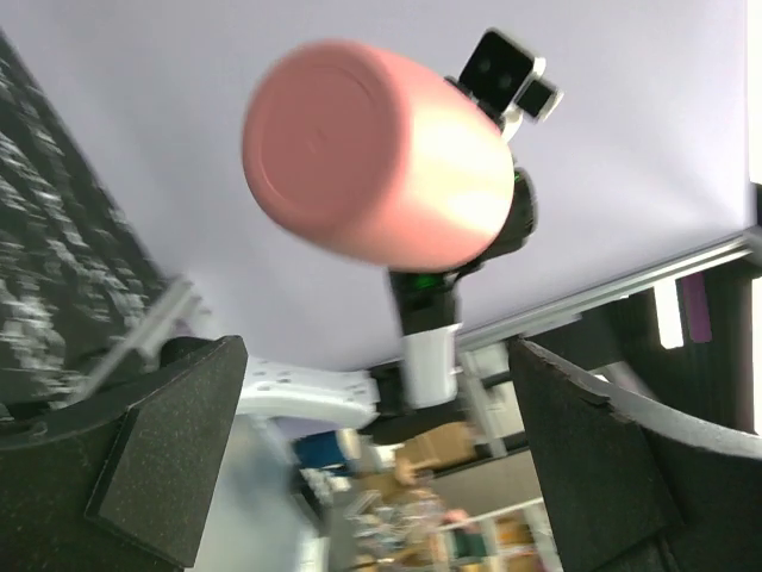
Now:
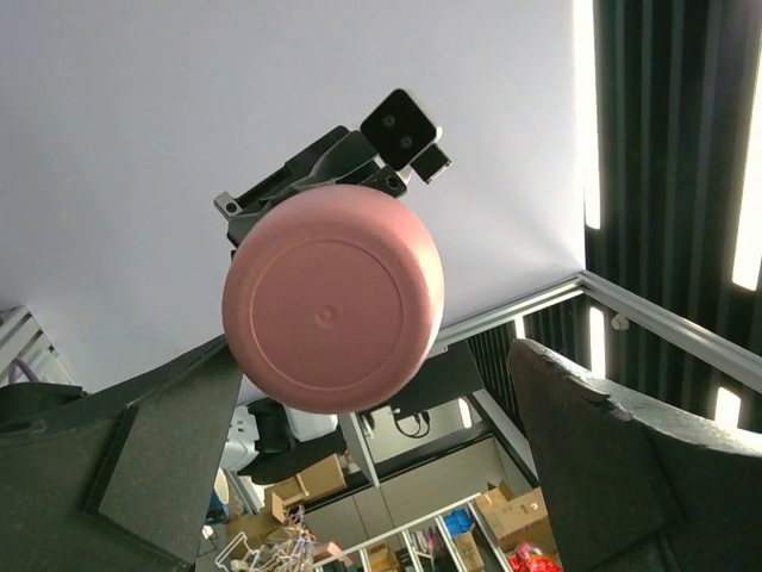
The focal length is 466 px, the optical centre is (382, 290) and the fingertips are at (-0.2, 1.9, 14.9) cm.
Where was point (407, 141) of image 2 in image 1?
[506, 80]
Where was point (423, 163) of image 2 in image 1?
[528, 100]
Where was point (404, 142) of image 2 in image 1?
[503, 82]
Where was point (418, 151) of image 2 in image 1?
[518, 87]
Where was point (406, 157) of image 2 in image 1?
[508, 97]
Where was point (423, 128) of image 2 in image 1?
[520, 63]
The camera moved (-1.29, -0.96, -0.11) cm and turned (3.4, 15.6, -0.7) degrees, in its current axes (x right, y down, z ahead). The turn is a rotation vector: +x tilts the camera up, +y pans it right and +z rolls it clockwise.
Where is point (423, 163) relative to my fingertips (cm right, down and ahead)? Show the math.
Same point in image 1: (528, 100)
Lens distortion: too large to triangulate
Estimated depth: about 31.9 cm
Right of the camera = (x - centre x) * depth / focal length = (423 - 382) * 31.9 / 466 = 2.8 cm
Down from the camera = (y - centre y) * depth / focal length = (163 - 290) * 31.9 / 466 = -8.7 cm
From the fingertips = (right, down, depth) - fingertips = (2.8, -8.7, 31.9) - (-0.2, 1.9, 14.9) = (3.0, -10.6, 17.0) cm
Between the fingers? no
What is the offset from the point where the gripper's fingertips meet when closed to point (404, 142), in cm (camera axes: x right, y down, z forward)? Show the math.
Same point in image 1: (503, 82)
Lens distortion: too large to triangulate
Estimated depth: about 31.1 cm
Right of the camera = (x - centre x) * depth / focal length = (404 - 382) * 31.1 / 466 = 1.5 cm
Down from the camera = (y - centre y) * depth / focal length = (142 - 290) * 31.1 / 466 = -9.9 cm
From the fingertips = (right, down, depth) - fingertips = (1.5, -9.9, 31.1) - (-0.2, 1.9, 14.9) = (1.7, -11.8, 16.2) cm
Between the fingers? no
